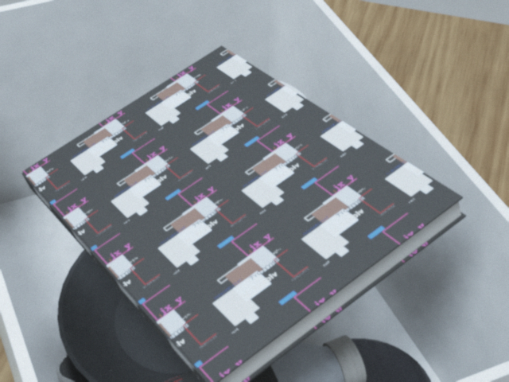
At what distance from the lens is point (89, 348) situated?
0.61 metres

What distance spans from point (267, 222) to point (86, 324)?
7.38 inches

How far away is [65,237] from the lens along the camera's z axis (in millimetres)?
712

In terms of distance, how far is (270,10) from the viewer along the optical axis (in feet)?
2.37

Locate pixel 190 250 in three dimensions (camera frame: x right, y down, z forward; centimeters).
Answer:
(-3.3, 3.1, 49.6)

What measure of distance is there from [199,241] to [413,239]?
0.365 ft

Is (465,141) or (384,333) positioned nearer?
(384,333)

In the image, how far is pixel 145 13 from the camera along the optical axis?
67.8 centimetres

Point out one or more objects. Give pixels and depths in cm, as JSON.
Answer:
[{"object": "book", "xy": [238, 212], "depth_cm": 50.7}]

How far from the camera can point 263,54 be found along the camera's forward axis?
29.44 inches

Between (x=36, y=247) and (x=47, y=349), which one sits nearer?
(x=47, y=349)

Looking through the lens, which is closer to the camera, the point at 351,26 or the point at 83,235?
the point at 83,235

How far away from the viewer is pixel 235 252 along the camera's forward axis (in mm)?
485

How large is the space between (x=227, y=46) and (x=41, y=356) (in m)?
0.27

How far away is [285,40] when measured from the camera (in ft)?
2.33

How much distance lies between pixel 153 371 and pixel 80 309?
65 mm

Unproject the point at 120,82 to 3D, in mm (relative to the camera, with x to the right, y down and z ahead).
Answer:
(-99, -80, 708)

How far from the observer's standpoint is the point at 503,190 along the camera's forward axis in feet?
2.49
